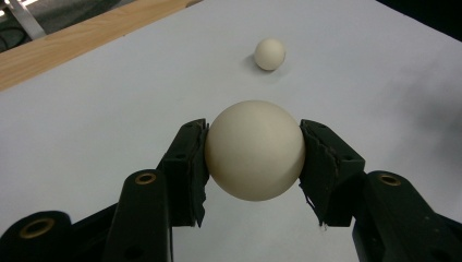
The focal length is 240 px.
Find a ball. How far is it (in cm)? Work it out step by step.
Position in the image: (270, 50)
Edges: (269, 38), (269, 70)
Size in pixels = 70 - 38 = 32 px
Physical size ~ 3.8 cm
Depth = focal length * physical size / size in pixels = 240 * 3.8 / 32 = 28.5 cm
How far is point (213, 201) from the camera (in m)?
0.224
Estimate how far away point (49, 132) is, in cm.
24.7
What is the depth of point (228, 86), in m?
0.300
